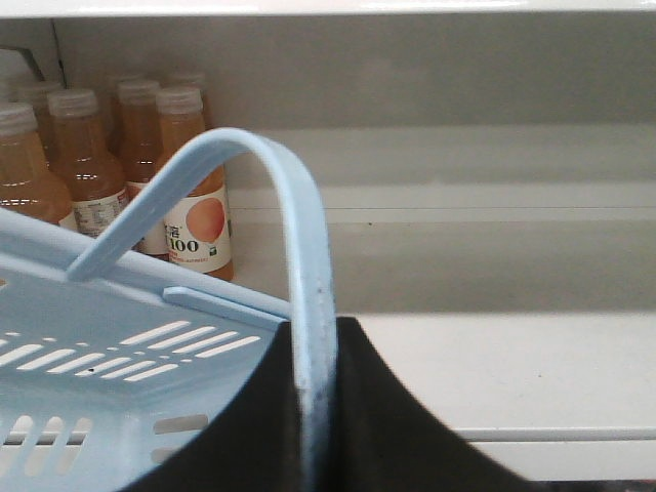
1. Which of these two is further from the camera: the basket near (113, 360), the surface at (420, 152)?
the surface at (420, 152)
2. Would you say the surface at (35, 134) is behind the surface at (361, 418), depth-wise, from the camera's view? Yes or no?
yes
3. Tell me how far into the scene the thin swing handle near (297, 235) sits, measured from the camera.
101 mm
